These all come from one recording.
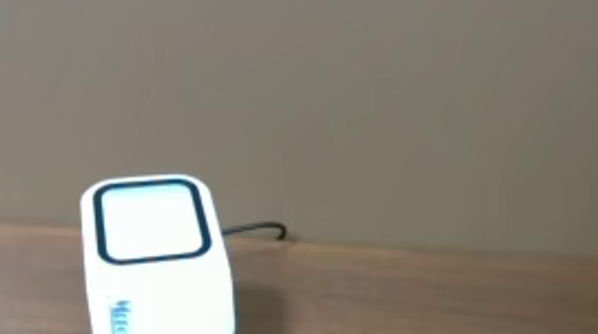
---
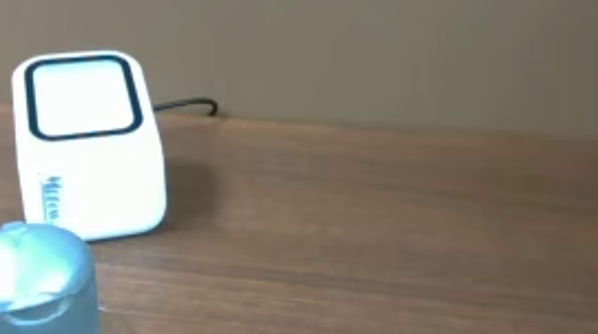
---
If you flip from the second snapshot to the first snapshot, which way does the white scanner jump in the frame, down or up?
Down.

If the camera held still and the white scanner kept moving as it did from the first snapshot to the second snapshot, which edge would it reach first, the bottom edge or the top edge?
The top edge.

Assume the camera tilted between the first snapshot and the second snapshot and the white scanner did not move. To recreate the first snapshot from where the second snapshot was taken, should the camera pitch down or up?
Up.

